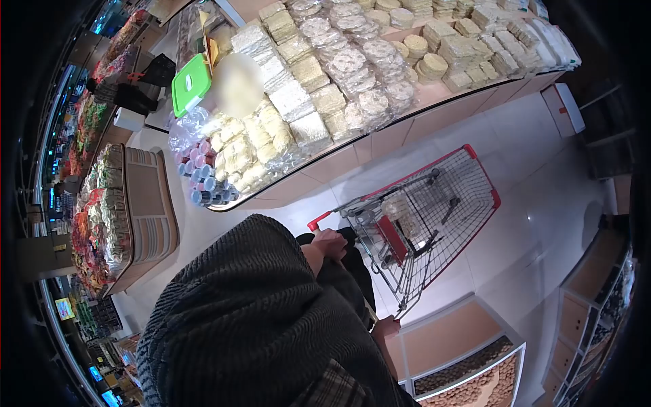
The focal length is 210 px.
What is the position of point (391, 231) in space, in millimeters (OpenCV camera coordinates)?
(317, 109, 1013)

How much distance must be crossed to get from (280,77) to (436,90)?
74.7 cm

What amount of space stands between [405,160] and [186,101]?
1487 mm

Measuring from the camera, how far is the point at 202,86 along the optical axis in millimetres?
652

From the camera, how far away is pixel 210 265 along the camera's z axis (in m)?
0.188

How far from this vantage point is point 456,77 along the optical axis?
705 millimetres

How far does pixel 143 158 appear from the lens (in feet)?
5.706

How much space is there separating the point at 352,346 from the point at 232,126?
887mm

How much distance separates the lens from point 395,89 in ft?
2.342

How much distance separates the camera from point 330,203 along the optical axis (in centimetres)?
159.2

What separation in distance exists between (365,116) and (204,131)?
696mm

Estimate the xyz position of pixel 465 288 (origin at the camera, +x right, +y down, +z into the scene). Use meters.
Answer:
(1.136, 0.651, 1.370)

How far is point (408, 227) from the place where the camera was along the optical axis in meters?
1.026

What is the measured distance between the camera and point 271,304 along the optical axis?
178 millimetres

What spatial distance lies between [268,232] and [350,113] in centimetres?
66.7

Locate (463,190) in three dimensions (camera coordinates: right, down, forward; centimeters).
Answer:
(78.3, -11.4, 101.9)

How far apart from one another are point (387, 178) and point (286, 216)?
2.849ft

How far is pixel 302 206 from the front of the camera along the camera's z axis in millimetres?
1651
